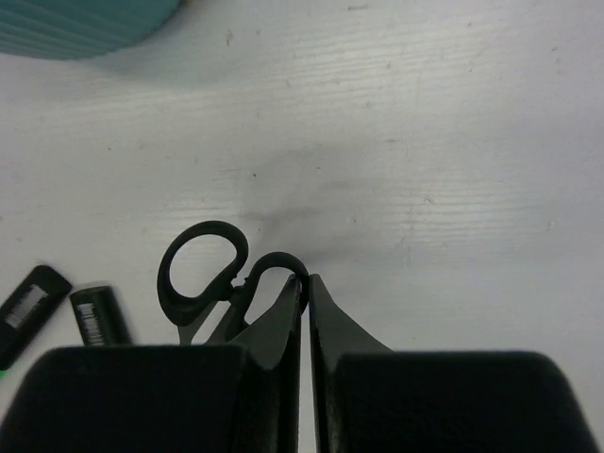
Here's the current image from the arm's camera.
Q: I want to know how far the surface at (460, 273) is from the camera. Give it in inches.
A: 7.9 inches
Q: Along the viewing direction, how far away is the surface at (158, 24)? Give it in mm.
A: 162 millimetres
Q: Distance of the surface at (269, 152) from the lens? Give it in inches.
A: 7.6 inches
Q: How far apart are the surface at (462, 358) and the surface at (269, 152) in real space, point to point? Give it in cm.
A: 17.1 centimetres
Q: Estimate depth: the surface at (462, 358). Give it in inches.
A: 1.3 inches
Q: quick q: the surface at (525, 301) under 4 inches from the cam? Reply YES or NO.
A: NO
